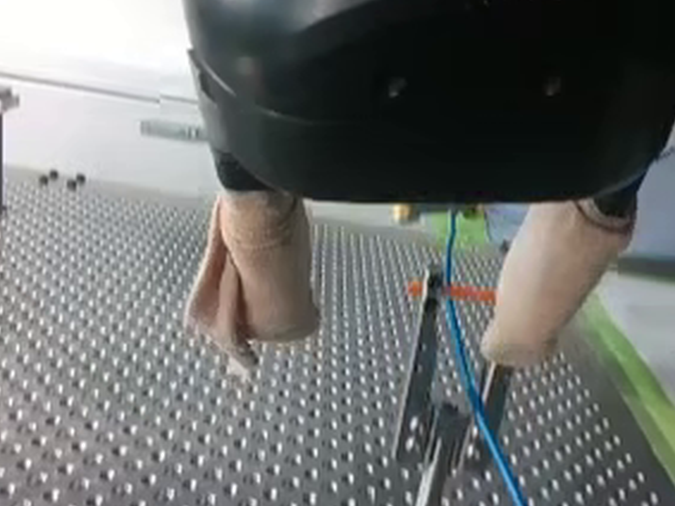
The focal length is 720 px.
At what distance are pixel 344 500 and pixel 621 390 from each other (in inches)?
10.80

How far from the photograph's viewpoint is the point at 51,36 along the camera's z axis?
129.4 centimetres

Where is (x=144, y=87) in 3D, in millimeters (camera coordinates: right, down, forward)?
(-344, -296, 1321)

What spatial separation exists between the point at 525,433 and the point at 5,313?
35.7 centimetres

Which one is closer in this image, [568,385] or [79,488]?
[79,488]

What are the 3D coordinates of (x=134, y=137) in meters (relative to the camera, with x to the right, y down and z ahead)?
(-0.344, -0.197, 1.258)

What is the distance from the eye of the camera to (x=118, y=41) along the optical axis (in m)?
1.30

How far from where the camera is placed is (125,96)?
4.182 ft

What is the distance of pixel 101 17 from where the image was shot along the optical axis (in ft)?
4.22

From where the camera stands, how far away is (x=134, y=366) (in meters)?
0.46

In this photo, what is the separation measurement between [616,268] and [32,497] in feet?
2.39

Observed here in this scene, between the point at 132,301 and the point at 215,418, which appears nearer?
the point at 215,418

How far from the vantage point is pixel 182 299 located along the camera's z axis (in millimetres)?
573

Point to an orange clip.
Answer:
(473, 297)

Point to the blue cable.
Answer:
(468,380)

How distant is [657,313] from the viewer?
0.73 m

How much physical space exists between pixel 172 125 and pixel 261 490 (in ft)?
3.29

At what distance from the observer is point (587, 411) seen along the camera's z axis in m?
0.50

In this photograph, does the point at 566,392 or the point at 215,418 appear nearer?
the point at 215,418
